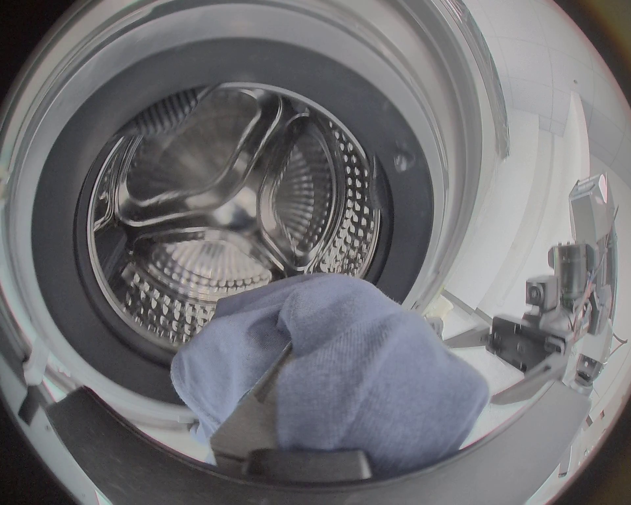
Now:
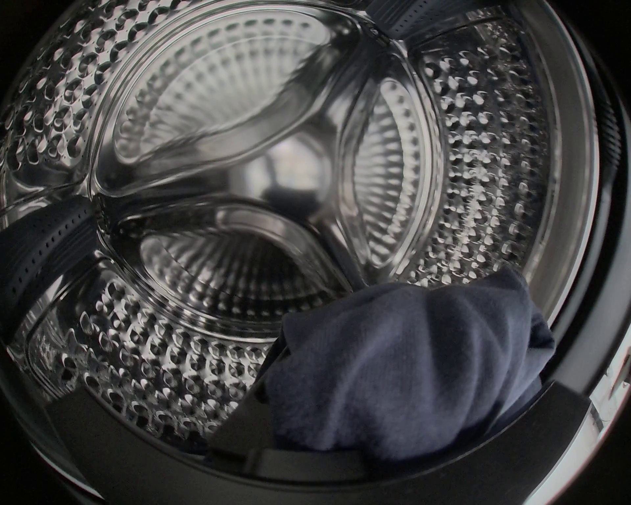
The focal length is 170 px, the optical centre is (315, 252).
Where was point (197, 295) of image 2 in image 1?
[186, 278]
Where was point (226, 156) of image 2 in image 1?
[201, 205]
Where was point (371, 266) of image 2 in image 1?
[295, 256]
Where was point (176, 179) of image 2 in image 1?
[174, 216]
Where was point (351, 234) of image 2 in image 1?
[278, 239]
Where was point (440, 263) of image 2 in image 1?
[337, 251]
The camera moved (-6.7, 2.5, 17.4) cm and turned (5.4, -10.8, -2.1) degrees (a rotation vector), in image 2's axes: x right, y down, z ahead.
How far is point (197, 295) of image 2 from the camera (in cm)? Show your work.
Match in image 1: (186, 278)
Lens distortion: too large to triangulate
Depth ~ 21.1 cm
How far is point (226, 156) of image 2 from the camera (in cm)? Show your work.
Match in image 1: (201, 205)
Lens distortion: too large to triangulate
Depth ~ 13.4 cm
